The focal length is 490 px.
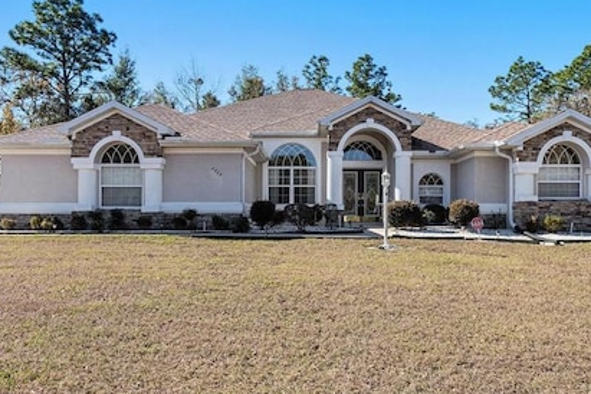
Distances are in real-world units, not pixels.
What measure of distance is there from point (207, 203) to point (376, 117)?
7804mm

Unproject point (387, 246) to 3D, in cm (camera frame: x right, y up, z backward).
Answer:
(264, -140, -1419)

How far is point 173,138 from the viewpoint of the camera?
19.0m

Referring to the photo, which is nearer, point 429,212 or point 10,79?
point 429,212

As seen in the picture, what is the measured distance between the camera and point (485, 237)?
16807 mm

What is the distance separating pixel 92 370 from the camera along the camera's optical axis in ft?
18.5

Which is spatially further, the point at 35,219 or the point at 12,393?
the point at 35,219

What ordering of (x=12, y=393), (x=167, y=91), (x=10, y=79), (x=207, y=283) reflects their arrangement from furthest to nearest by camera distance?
1. (x=167, y=91)
2. (x=10, y=79)
3. (x=207, y=283)
4. (x=12, y=393)

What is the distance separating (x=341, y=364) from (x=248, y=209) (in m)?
14.6

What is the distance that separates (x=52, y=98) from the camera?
3675 centimetres

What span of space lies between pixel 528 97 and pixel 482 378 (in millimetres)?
37220

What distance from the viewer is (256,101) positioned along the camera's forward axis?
2718 cm

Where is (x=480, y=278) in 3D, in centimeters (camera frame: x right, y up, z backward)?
(383, -166, -1023)

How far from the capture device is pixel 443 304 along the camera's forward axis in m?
8.21

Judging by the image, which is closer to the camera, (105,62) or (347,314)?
(347,314)

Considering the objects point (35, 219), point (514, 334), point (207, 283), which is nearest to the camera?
point (514, 334)

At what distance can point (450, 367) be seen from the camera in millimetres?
5678

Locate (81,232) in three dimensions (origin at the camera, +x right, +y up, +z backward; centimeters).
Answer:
(-783, -125, -1818)

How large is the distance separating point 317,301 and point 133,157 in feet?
44.5

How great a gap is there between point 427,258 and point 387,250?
1329mm

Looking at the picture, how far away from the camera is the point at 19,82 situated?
3638 centimetres

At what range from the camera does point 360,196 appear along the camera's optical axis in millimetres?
22697

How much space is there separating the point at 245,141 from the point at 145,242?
5796 mm
